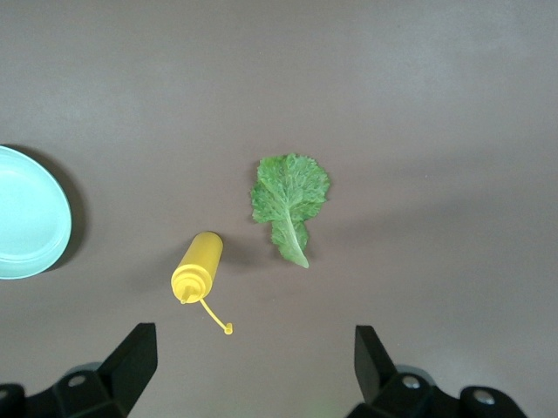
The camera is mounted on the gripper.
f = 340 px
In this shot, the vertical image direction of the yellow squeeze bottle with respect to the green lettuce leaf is down.
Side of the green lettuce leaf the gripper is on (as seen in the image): left
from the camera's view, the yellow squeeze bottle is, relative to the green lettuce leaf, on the left.
